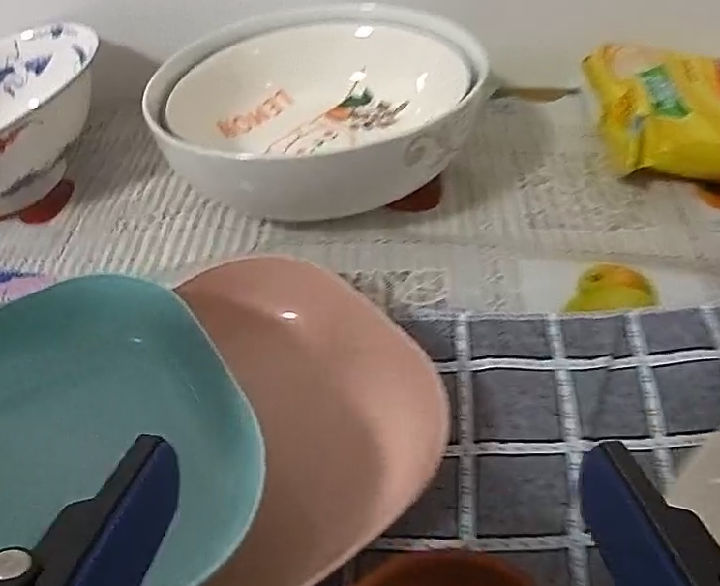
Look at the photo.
d(the point at <421, 554>, the point at <709, 54>) (m): 0.436
the point at <421, 554> or the point at <709, 54> farther away: point at <709, 54>
distance camera to the point at <366, 387> (m): 0.234
the point at <479, 15> distance to camera (m): 0.393
3D dist the point at <366, 387> to the point at <479, 15> (m): 0.297
the point at <275, 96> observed depth (m): 0.390
